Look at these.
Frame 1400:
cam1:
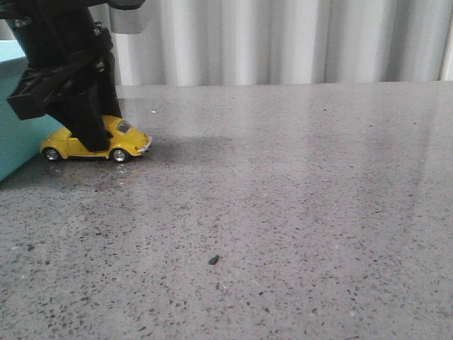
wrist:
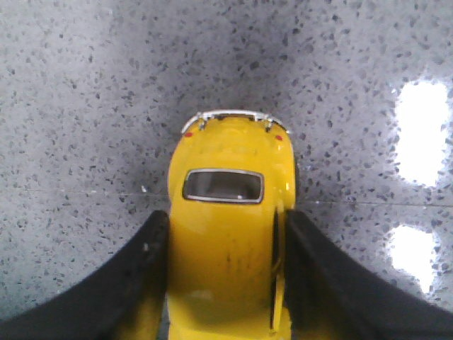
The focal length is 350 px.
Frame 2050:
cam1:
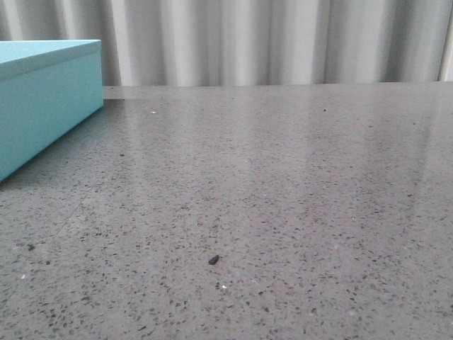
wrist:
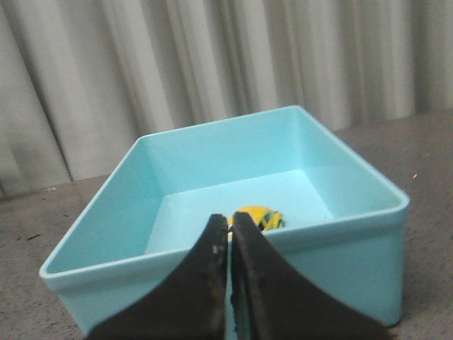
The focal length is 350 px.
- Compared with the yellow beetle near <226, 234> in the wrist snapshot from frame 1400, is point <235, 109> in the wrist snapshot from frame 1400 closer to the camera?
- no
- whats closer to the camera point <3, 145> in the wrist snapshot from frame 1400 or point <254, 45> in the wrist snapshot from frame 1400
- Point <254, 45> in the wrist snapshot from frame 1400 is closest.
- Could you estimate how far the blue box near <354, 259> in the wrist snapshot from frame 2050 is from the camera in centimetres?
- That's 22.3 cm.
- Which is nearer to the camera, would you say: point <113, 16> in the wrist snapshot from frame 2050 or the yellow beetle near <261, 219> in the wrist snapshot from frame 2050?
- the yellow beetle near <261, 219> in the wrist snapshot from frame 2050
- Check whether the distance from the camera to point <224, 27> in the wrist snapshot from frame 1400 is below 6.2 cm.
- no
